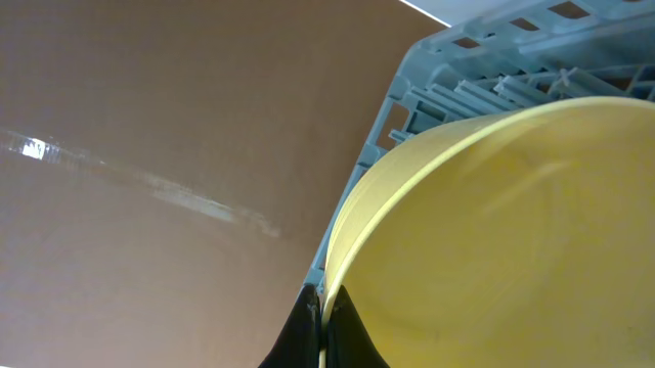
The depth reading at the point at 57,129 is 50.4cm.
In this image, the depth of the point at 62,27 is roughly 47.8cm.
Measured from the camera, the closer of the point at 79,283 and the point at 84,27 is the point at 84,27.
